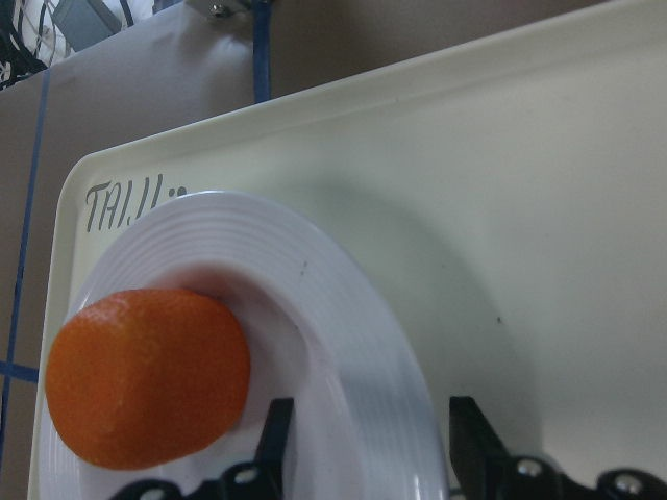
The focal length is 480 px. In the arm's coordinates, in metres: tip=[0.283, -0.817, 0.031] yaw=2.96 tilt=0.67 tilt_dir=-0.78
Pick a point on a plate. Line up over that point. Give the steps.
Plate: at (329, 348)
Going straight down, the gripper lands at: (371, 424)
Offset right in the image ≈ -0.009 m
Offset up in the image ≈ 0.025 m
Image right, in the arm's axes = (cos(yaw), sin(yaw)) = (cos(2.96), sin(2.96)) = (-0.984, 0.181)
Image up, in the arm's axes = (-sin(yaw), cos(yaw)) = (-0.181, -0.984)
Move = offset right * image right + offset up * image up = -0.009 * (-0.984, 0.181) + 0.025 * (-0.181, -0.984) = (0.004, -0.026) m
Goal = tip + move = (0.283, -0.817) + (0.004, -0.026) = (0.287, -0.843) m
Length of the move = sqrt(0.004^2 + (-0.026)^2) = 0.026 m
Lined up before the move (within 0.02 m)? 0.026 >= 0.02, so no
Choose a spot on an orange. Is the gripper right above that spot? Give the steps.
Orange: at (149, 365)
Going straight down, the gripper lands at: (371, 424)
Offset right in the image ≈ -0.074 m
Offset up in the image ≈ 0.021 m
Image right, in the arm's axes = (cos(yaw), sin(yaw)) = (cos(2.96), sin(2.96)) = (-0.984, 0.181)
Image up, in the arm's axes = (-sin(yaw), cos(yaw)) = (-0.181, -0.984)
Move = offset right * image right + offset up * image up = -0.074 * (-0.984, 0.181) + 0.021 * (-0.181, -0.984) = (0.069, -0.034) m
Goal = tip + move = (0.283, -0.817) + (0.069, -0.034) = (0.352, -0.851) m
Length of the move = sqrt(0.069^2 + (-0.034)^2) = 0.077 m
Lined up (within 0.02 m)? 0.077 >= 0.02, so no
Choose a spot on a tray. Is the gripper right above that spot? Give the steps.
Tray: at (487, 172)
Going straight down, the gripper lands at: (371, 424)
Offset right in the image ≈ 0.039 m
Offset up in the image ≈ 0.087 m
Image right, in the arm's axes = (cos(yaw), sin(yaw)) = (cos(2.96), sin(2.96)) = (-0.984, 0.181)
Image up, in the arm's axes = (-sin(yaw), cos(yaw)) = (-0.181, -0.984)
Move = offset right * image right + offset up * image up = 0.039 * (-0.984, 0.181) + 0.087 * (-0.181, -0.984) = (-0.054, -0.079) m
Goal = tip + move = (0.283, -0.817) + (-0.054, -0.079) = (0.229, -0.896) m
Length of the move = sqrt((-0.054)^2 + (-0.079)^2) = 0.096 m
Lined up (within 0.02 m)? 0.096 >= 0.02, so no
